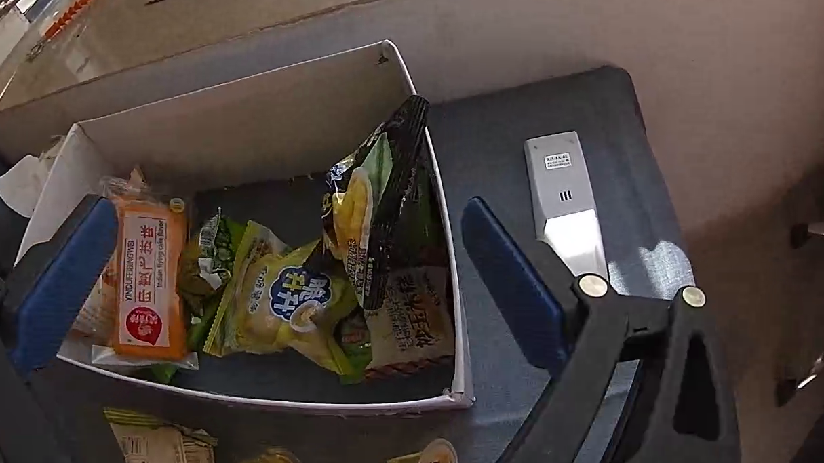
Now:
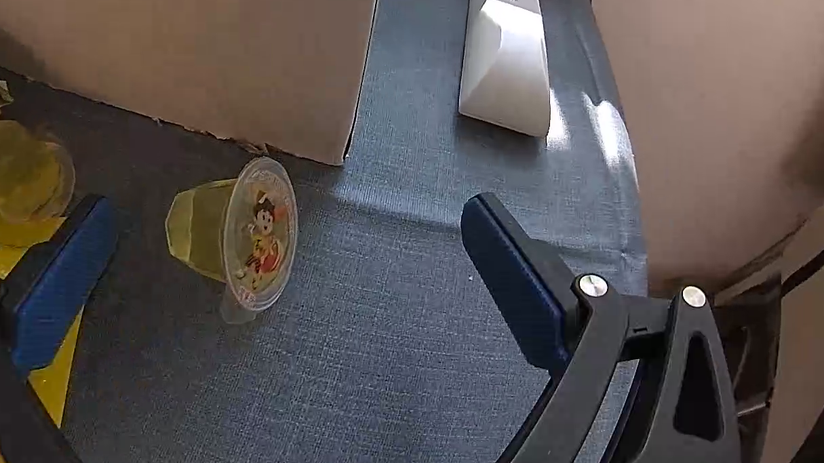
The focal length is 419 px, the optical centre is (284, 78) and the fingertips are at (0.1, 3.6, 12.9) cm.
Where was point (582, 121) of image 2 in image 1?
[641, 278]
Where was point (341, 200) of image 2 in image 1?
[477, 425]
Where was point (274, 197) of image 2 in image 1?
[441, 457]
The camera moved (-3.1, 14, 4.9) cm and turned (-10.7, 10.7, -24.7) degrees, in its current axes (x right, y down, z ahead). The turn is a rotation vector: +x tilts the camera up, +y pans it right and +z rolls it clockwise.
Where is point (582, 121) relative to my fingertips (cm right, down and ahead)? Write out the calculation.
Match in image 1: (641, 278)
Lens distortion: too large to triangulate
Estimated depth ≈ 17.5 cm
Right of the camera ≈ 15.3 cm
Down from the camera ≈ 2.2 cm
Offset = (right, down, depth) − fingertips = (15.3, 2.2, 17.5) − (0.1, 3.6, 12.9) = (15.2, -1.4, 4.6) cm
If I closed now, would that point be between the fingertips? no
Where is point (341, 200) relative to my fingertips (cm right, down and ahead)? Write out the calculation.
Match in image 1: (477, 425)
Lens distortion: too large to triangulate
Estimated depth ≈ 15.3 cm
Right of the camera = (x − centre x) × depth / focal length = (341 − 284) × 15.3 / 419 = 2.1 cm
Down from the camera = (y − centre y) × depth / focal length = (200 − 78) × 15.3 / 419 = 4.5 cm
Offset = (right, down, depth) − fingertips = (2.1, 4.5, 15.3) − (0.1, 3.6, 12.9) = (2.0, 0.9, 2.4) cm
If I closed now, would that point be between the fingertips? no
